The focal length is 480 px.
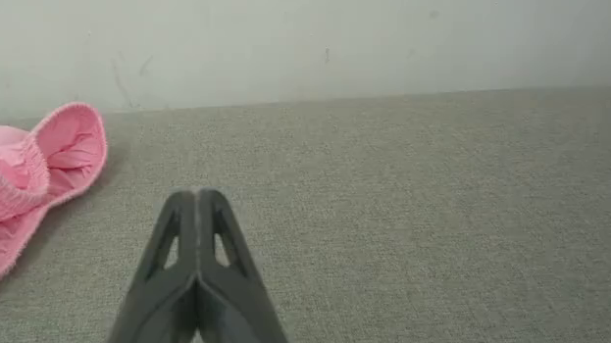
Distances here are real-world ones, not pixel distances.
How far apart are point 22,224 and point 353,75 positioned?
1.526 ft

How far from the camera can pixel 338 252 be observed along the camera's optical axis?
12.01 inches

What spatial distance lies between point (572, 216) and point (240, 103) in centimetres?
41.0

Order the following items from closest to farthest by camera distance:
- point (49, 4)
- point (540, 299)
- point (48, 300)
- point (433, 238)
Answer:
point (48, 300), point (540, 299), point (433, 238), point (49, 4)

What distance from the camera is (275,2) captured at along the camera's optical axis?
0.572 meters

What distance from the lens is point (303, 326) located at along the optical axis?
0.260m

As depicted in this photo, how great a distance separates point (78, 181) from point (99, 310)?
12.3cm

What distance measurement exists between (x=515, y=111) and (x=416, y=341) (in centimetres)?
30.0

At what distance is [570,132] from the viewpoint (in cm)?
45.2

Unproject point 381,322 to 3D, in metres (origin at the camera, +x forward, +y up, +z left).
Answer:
(0.268, -0.081, -0.039)

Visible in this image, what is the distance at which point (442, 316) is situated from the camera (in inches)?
10.82

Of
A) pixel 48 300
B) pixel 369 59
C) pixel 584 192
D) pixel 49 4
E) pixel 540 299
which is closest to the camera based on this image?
pixel 48 300

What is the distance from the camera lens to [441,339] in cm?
26.4

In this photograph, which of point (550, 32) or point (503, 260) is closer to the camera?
point (503, 260)

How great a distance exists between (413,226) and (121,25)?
0.423 metres

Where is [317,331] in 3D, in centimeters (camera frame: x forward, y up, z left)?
(26.0, -8.5, -0.5)

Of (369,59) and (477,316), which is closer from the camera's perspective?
(477,316)

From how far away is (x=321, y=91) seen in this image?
65.5cm

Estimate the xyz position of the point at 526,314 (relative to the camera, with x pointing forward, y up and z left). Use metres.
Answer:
(0.282, -0.077, -0.116)

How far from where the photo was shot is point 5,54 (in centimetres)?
54.3

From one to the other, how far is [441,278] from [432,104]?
0.805ft

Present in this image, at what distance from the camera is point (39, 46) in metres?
0.546

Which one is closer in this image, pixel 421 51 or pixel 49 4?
pixel 49 4
